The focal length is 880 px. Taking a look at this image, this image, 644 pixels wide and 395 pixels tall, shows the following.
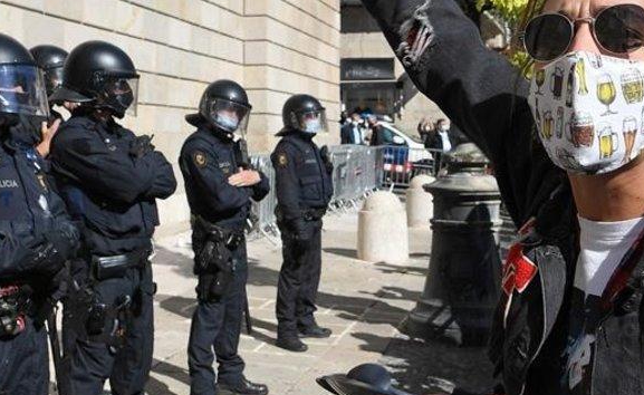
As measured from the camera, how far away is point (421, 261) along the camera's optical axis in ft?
40.4

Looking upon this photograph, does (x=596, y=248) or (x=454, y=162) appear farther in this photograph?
(x=454, y=162)

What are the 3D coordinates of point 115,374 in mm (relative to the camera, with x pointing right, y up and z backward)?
(-1125, -959, -4765)

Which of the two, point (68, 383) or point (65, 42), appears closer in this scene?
point (68, 383)

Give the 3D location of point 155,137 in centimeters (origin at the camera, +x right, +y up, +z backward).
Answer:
(-234, 84, -1222)

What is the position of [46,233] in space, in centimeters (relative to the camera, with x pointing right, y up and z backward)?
(-113, -15, -356)

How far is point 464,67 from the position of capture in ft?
6.67

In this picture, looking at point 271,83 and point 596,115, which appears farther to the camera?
point 271,83

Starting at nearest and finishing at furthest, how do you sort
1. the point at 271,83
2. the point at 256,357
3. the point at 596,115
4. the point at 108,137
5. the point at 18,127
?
the point at 596,115 → the point at 18,127 → the point at 108,137 → the point at 256,357 → the point at 271,83

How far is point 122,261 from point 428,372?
295 centimetres

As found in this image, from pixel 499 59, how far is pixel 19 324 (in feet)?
7.45

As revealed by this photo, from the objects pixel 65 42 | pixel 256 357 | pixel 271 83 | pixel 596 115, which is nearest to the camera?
pixel 596 115

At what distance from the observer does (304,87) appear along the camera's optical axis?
713 inches

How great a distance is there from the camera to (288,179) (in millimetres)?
7537

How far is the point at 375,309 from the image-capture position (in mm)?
9050

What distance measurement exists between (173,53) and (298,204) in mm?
6125

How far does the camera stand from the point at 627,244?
147 cm

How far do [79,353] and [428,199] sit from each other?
1230cm

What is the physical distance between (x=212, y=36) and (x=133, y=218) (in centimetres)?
1000

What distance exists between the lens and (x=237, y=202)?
5.94 meters

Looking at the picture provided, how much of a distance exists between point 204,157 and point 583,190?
15.2 feet

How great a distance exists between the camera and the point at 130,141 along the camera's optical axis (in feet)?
16.1

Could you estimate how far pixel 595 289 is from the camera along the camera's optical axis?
1489 mm
